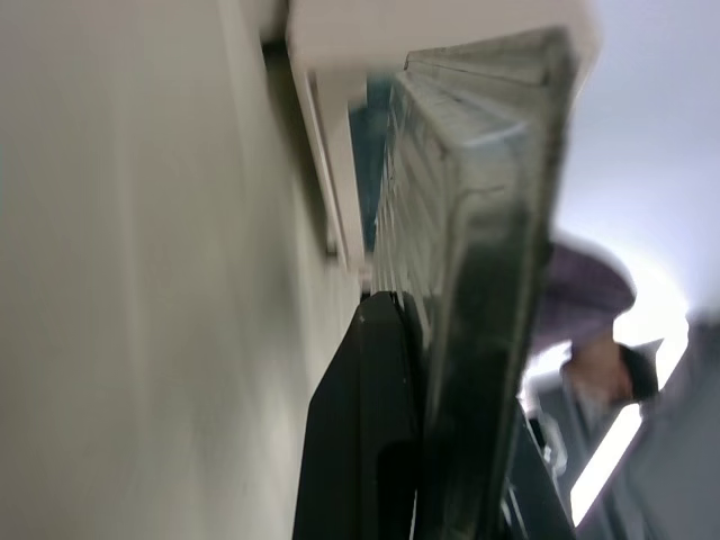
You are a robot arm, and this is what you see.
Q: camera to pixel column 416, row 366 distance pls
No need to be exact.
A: 6 centimetres
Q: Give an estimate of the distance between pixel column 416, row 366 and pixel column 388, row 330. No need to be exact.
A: 1 centimetre
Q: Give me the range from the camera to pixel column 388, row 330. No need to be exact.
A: 7 centimetres
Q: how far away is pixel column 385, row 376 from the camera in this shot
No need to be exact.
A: 6 centimetres
